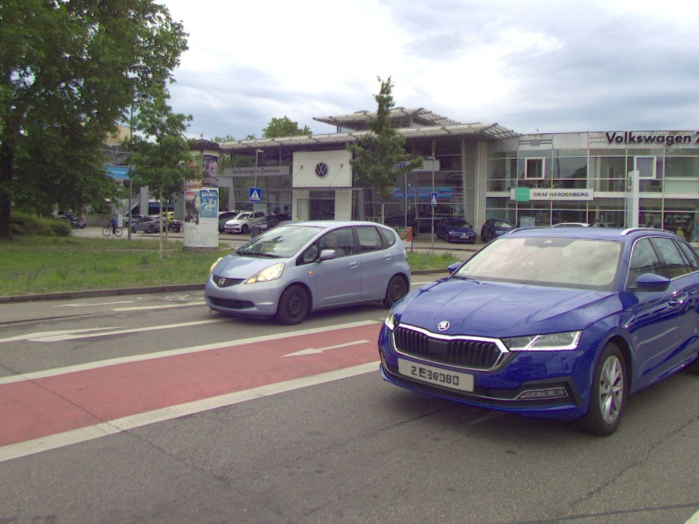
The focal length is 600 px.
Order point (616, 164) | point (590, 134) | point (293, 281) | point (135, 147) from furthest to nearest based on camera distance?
point (616, 164), point (590, 134), point (135, 147), point (293, 281)

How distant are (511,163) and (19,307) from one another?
39.6m

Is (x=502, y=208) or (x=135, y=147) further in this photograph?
(x=502, y=208)

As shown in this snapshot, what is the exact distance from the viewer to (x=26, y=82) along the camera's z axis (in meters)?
22.7

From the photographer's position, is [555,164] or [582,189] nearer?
[582,189]

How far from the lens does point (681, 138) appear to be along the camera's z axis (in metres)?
40.8

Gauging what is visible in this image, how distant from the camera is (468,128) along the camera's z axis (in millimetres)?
39864

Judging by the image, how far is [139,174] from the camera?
15.7 metres

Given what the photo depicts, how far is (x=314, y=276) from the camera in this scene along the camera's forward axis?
353 inches

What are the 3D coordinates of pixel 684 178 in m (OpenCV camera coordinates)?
(21.06, -5.27, 41.23)

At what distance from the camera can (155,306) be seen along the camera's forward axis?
999 centimetres

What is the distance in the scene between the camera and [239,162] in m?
52.4

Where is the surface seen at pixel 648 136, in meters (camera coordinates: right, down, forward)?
(18.89, -7.84, 40.94)

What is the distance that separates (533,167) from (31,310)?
43627mm

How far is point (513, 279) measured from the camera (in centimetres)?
529

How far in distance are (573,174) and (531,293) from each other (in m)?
46.5

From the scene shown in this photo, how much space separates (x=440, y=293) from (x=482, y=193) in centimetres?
4068

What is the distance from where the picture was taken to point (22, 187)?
25361 mm

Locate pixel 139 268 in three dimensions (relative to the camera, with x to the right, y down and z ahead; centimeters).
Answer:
(-545, 17, 1518)

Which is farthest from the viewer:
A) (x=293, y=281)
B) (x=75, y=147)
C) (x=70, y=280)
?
(x=75, y=147)

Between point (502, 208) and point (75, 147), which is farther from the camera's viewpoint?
point (502, 208)

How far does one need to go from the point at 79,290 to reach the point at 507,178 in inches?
1463

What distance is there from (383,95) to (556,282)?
18786 mm
